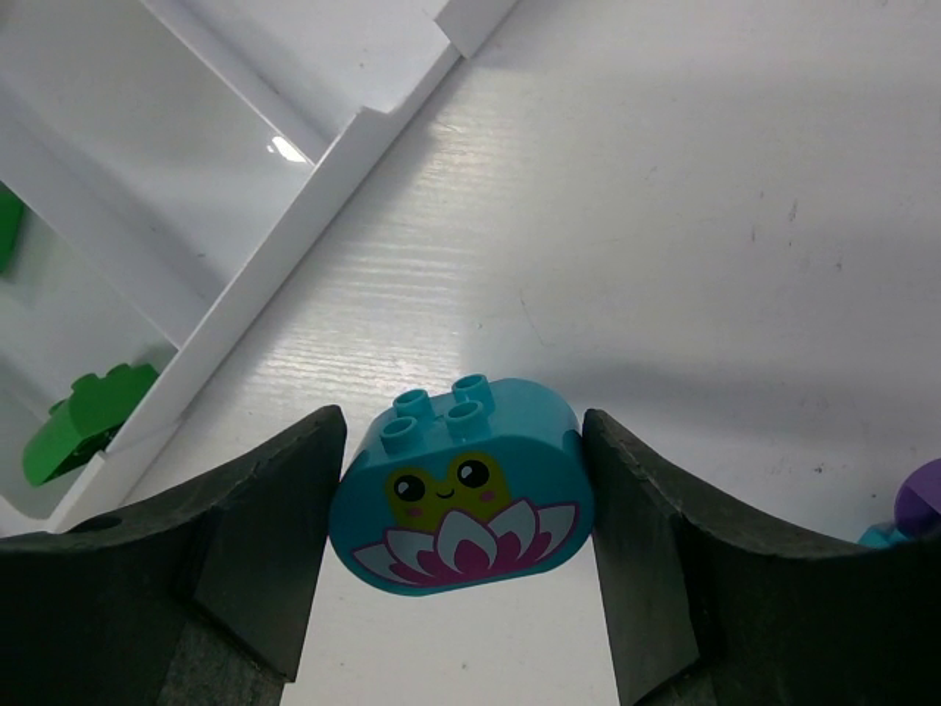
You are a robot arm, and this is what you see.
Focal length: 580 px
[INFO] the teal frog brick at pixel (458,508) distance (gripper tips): 28 millimetres
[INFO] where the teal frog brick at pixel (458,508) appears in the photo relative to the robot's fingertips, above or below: below
